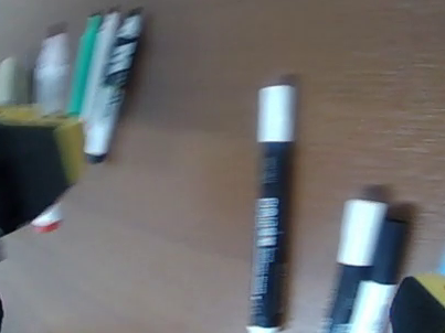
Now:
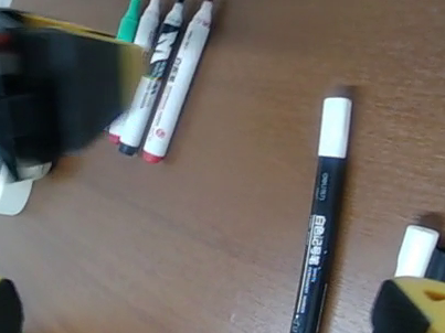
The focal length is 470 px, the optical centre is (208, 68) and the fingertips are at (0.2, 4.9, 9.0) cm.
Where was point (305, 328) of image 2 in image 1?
[269, 309]
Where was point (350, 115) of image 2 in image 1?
[296, 101]
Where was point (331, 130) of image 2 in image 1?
[273, 115]
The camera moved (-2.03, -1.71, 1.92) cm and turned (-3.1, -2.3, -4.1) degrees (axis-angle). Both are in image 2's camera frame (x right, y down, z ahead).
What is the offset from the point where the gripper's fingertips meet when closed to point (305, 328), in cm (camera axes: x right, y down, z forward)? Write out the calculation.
Same point in image 1: (269, 309)
Lens distortion: too large to triangulate
Depth by eye ≈ 21.6 cm
Right of the camera ≈ 5.2 cm
Down from the camera ≈ 13.8 cm
Offset = (right, down, depth) - fingertips = (5.2, 13.8, 21.6) - (0.2, 4.9, 9.0) = (5.0, 8.9, 12.6) cm
Between the fingers? no
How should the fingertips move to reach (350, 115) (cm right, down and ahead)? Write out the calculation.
Same point in image 1: (296, 101)
Lens distortion: too large to triangulate
Depth by eye ≈ 24.7 cm
Right of the camera ≈ 7.8 cm
Down from the camera ≈ 2.6 cm
Offset = (right, down, depth) - fingertips = (7.8, 2.6, 24.7) - (0.2, 4.9, 9.0) = (7.6, -2.3, 15.7) cm
Between the fingers? no
